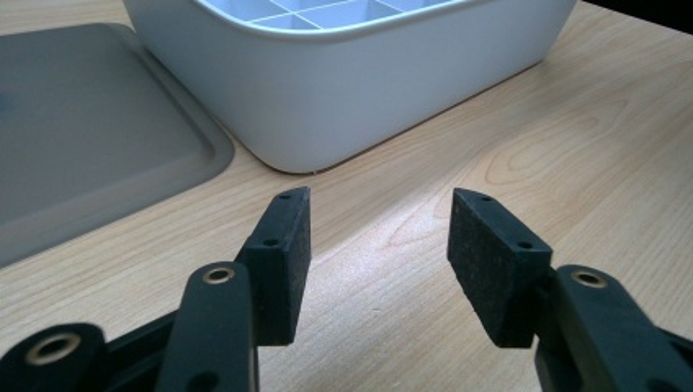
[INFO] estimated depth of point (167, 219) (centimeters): 16.6
